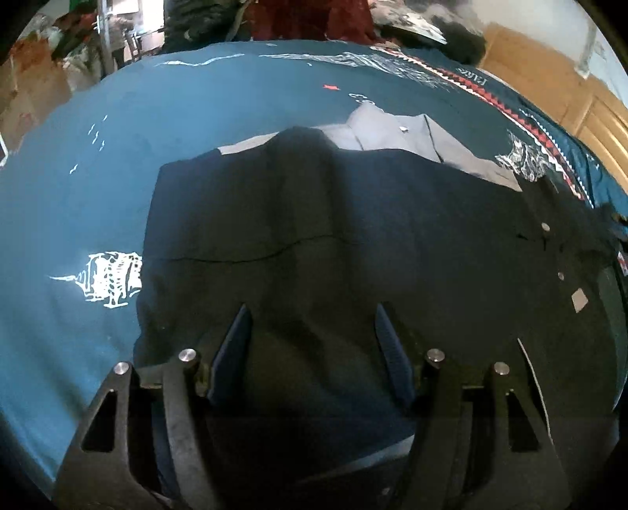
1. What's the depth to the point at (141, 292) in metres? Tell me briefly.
0.101 meters.
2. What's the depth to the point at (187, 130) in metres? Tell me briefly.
0.194 meters.
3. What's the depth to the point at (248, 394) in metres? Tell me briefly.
0.083 meters.
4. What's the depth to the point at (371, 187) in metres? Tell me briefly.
0.156 meters.
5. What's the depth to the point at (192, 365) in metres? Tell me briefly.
0.061 meters.
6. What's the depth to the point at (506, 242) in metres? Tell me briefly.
0.149 meters.
